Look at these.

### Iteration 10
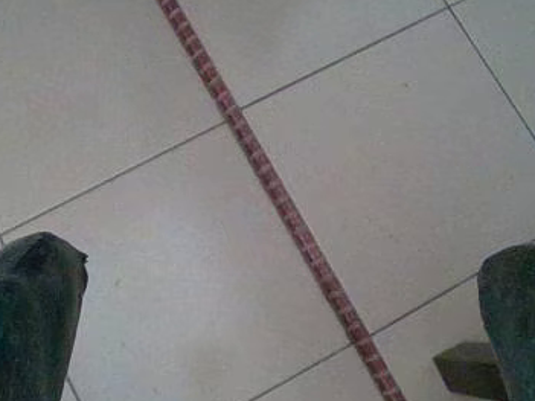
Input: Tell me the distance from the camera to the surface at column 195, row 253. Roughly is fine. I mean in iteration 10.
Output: 71 cm from the camera.

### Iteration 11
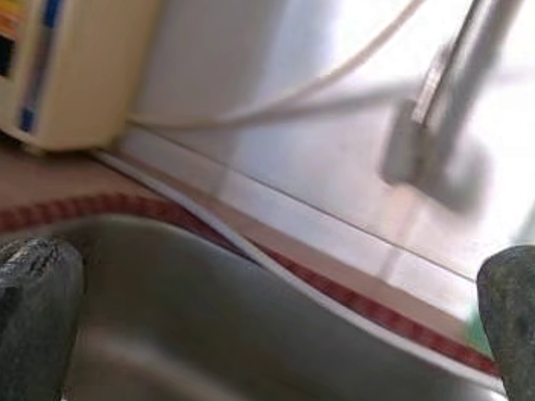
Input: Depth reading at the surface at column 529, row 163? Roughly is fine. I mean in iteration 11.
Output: Around 54 cm.
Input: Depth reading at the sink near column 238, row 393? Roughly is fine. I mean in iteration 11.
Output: I'd estimate 54 cm.

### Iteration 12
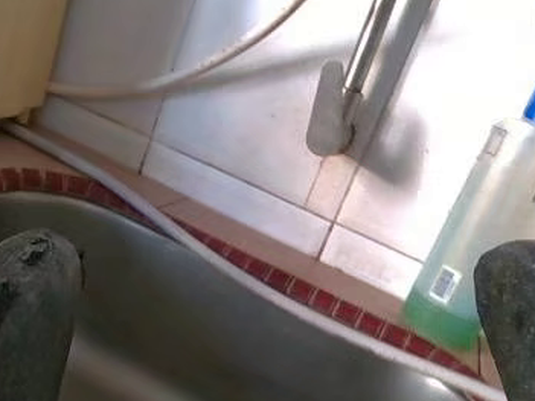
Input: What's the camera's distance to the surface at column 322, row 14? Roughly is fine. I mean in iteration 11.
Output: I'd say 58 cm.
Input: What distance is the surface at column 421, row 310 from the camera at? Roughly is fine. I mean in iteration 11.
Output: The surface at column 421, row 310 sits about 55 cm away.
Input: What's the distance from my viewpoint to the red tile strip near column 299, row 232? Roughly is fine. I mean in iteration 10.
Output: 72 cm or so.
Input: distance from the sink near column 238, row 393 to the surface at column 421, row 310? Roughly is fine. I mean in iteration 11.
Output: Straight line: 18 cm.
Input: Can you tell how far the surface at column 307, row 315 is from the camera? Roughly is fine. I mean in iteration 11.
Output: Depth: 51 cm.
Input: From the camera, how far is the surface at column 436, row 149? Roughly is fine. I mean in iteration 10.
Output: Its depth is about 77 cm.
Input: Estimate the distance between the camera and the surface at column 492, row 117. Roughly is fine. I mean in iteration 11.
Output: 55 cm or so.
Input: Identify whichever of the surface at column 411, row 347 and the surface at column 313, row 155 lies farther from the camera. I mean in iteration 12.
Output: the surface at column 313, row 155
